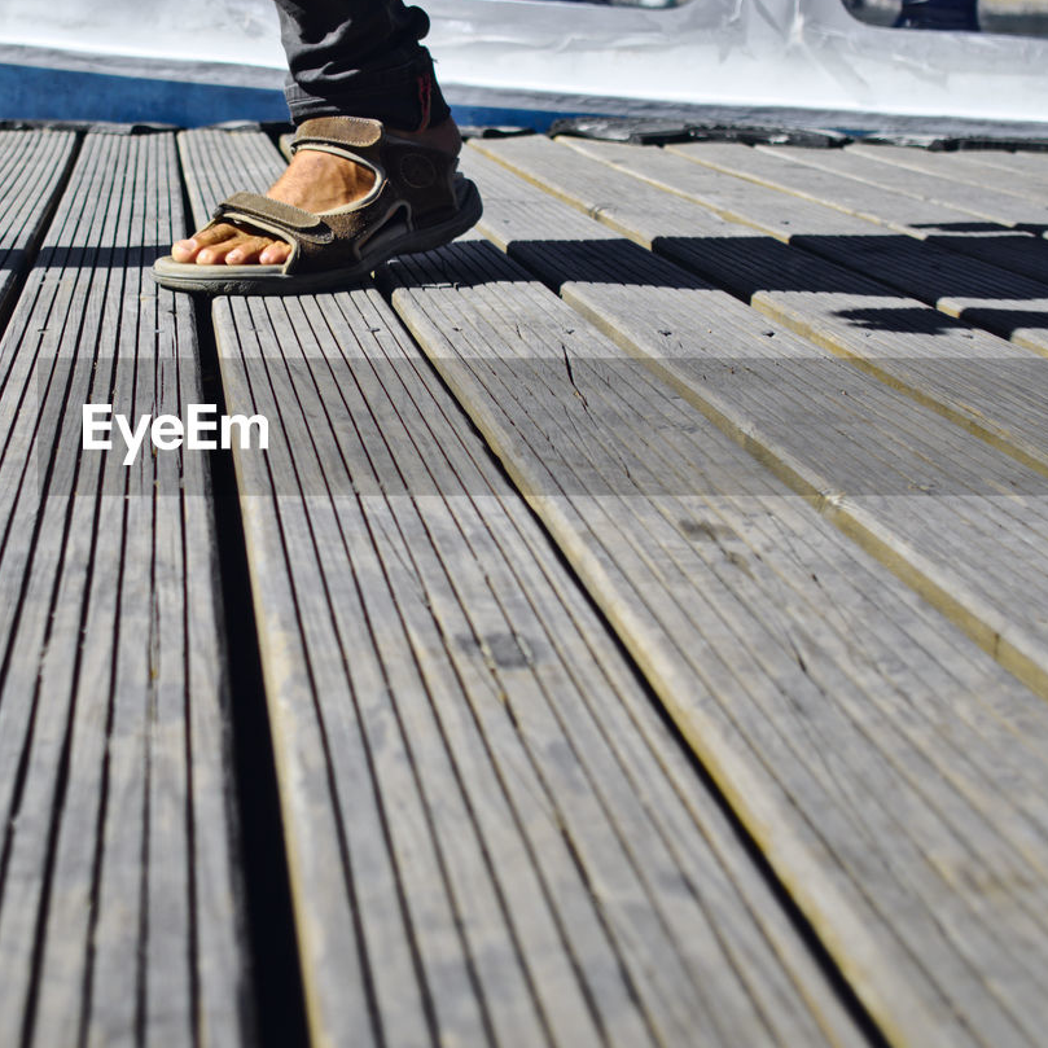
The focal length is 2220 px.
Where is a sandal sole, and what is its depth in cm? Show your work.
Location: (320, 279)
Endpoints: (161, 285), (479, 219)
Span in the image = √((479 − 161)² + (285 − 219)²) = 325 px
Real span ≈ 27.5 cm
Depth = focal length × real span / span in the image = 2220 × 27.5 / 325 = 187.8 cm
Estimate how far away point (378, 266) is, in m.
1.983
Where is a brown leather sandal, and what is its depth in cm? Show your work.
Location: (350, 229)
Endpoints: (163, 285), (456, 172)
Span in the image = √((456 − 163)² + (285 − 172)²) = 314 px
Real span ≈ 27.5 cm
Depth = focal length × real span / span in the image = 2220 × 27.5 / 314 = 194.4 cm
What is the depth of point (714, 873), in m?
1.092
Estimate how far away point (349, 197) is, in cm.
194.7
